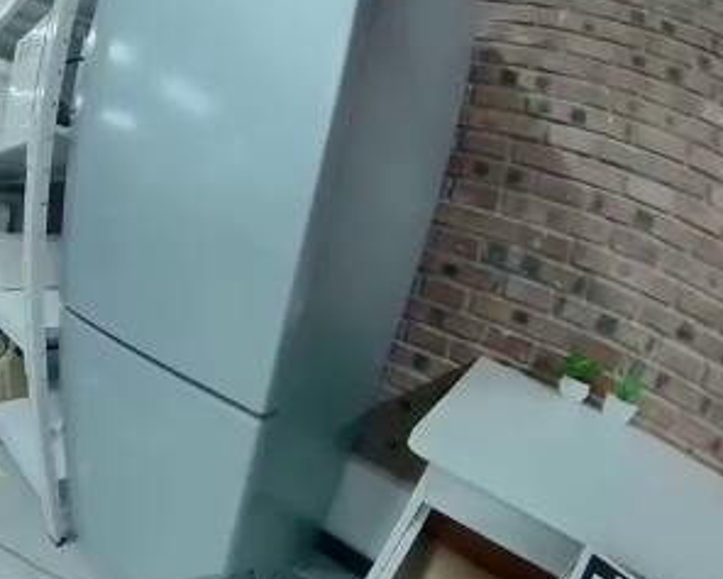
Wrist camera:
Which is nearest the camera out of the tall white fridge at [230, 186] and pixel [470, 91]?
The tall white fridge at [230, 186] is in front.
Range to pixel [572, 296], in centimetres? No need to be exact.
Roughly 80 centimetres.
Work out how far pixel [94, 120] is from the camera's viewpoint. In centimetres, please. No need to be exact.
Pixel [94, 120] sits about 49 centimetres away.
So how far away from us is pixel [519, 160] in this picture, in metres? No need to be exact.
Depth: 0.84 metres.
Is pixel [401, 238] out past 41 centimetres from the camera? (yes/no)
Yes.
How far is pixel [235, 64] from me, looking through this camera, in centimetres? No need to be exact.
Estimated at 38 centimetres.
